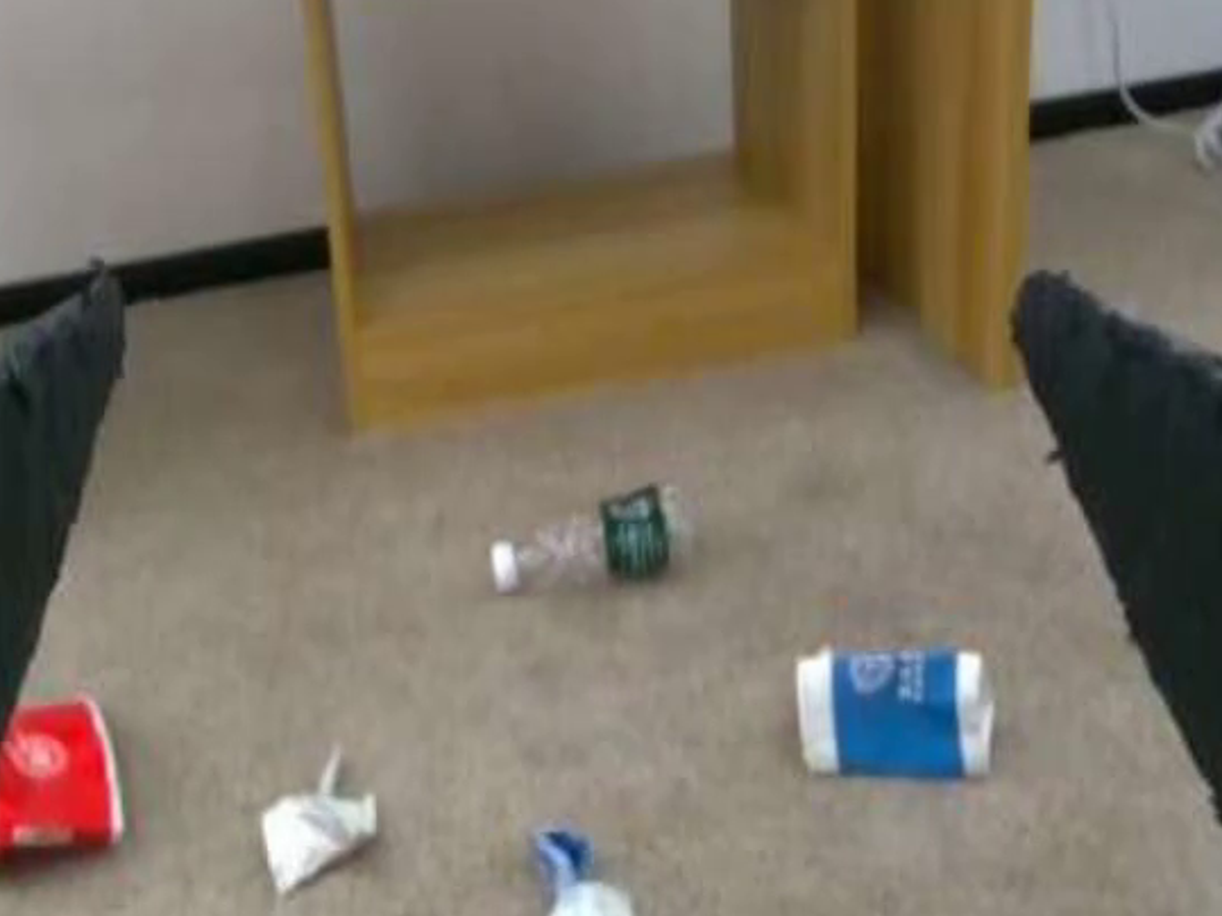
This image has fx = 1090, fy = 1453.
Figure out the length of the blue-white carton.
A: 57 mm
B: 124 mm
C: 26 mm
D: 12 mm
B: 124 mm
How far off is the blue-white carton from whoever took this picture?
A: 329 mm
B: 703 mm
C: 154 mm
B: 703 mm
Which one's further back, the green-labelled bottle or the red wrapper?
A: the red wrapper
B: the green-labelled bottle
B: the green-labelled bottle
